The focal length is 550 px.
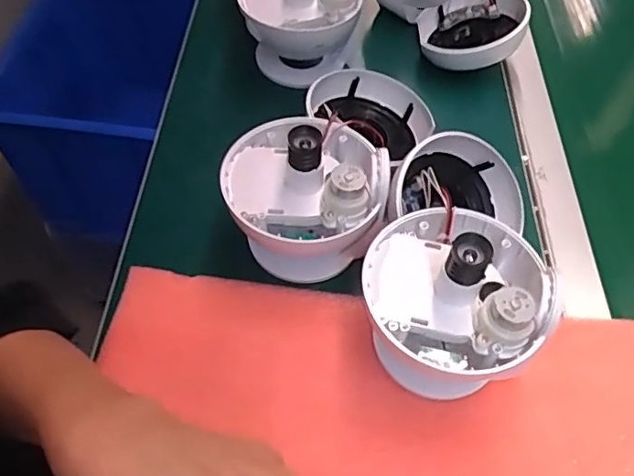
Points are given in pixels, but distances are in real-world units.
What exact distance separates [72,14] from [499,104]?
2.665 feet

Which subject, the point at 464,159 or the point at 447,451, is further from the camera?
the point at 464,159

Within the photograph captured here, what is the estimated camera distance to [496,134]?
0.613 meters

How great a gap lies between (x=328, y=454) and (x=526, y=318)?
0.150 metres

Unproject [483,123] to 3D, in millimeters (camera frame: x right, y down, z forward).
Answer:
(187, -129, 612)

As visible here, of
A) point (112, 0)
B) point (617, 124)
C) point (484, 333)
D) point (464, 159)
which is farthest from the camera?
point (617, 124)

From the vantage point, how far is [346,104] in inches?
21.07

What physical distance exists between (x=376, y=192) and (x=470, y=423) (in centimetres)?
17.0

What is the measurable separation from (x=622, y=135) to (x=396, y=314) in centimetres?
125.2

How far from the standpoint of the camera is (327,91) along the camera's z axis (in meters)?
0.517

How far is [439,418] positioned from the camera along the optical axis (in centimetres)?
36.8

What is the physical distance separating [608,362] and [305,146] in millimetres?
269

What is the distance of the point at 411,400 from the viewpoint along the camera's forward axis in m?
0.373

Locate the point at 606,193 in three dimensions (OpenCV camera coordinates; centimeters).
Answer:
(72.9, -11.2, 135.8)

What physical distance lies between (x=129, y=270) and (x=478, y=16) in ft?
1.479

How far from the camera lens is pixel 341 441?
354 millimetres

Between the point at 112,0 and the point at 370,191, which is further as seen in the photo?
the point at 112,0

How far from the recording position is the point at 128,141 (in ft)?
2.500

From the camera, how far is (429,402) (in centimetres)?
37.3

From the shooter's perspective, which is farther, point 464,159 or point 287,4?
point 287,4

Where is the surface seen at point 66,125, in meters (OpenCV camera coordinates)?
(-0.335, -0.150, 0.760)

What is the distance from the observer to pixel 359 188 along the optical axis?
0.373 m

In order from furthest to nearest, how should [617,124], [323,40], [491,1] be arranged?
[617,124]
[491,1]
[323,40]
